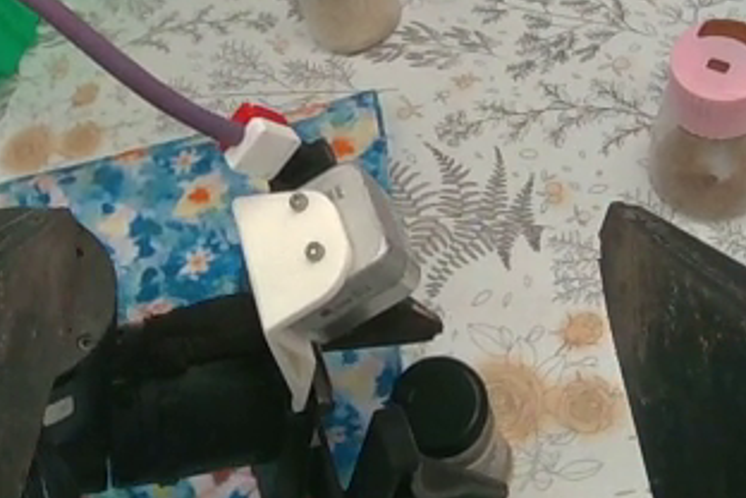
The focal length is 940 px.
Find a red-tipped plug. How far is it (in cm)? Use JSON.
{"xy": [268, 137], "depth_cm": 28.9}
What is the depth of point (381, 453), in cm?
30.2
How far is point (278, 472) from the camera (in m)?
0.34
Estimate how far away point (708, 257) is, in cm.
11.6
